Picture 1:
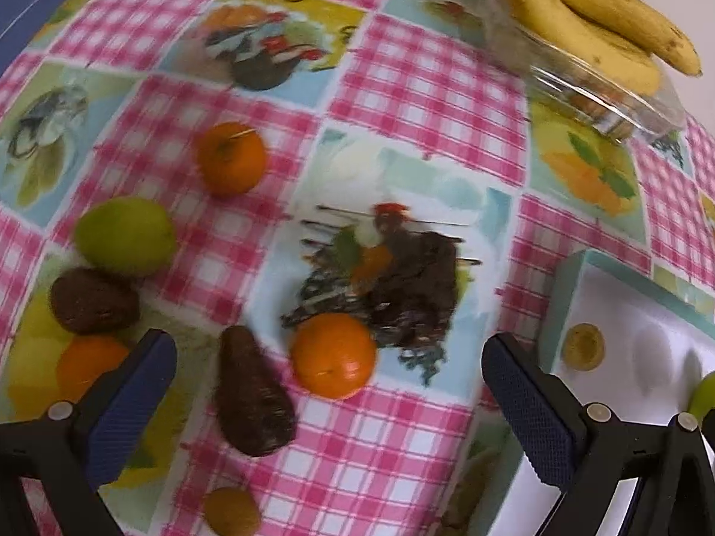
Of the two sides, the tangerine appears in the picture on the left.
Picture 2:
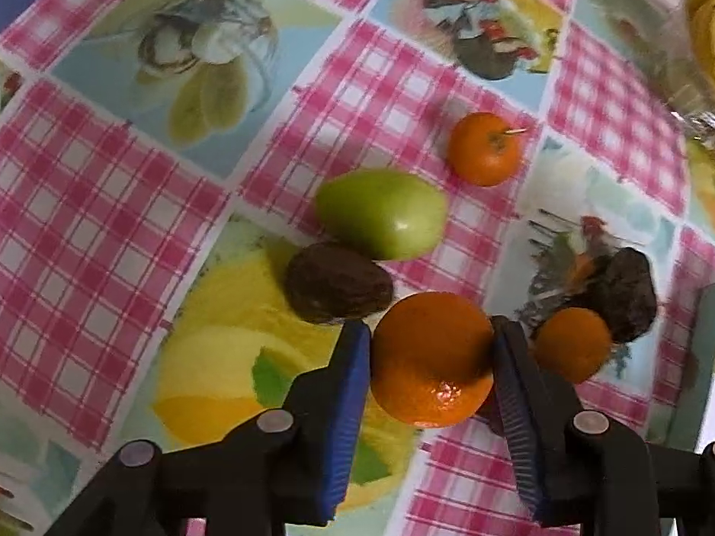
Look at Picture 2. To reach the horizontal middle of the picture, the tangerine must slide left.
